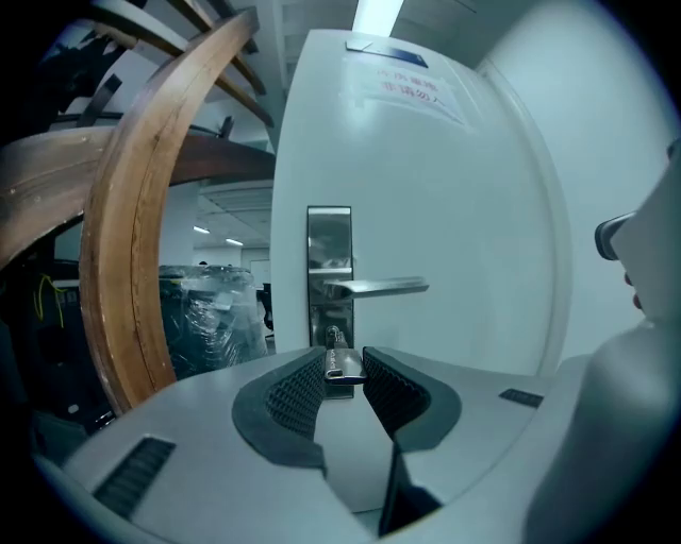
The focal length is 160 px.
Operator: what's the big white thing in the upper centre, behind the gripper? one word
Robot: Door
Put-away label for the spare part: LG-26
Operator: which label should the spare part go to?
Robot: The spare part should go to LG-26.
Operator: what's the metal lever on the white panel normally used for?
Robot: It's pressed down to unlatch and open the door.
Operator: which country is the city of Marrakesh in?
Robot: Morocco
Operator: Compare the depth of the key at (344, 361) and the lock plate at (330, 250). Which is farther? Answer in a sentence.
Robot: From the camera's viewpoint, the farther of the key at (344, 361) and the lock plate at (330, 250) is the lock plate.
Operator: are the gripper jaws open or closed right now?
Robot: The jaws are closed on a small metal object.
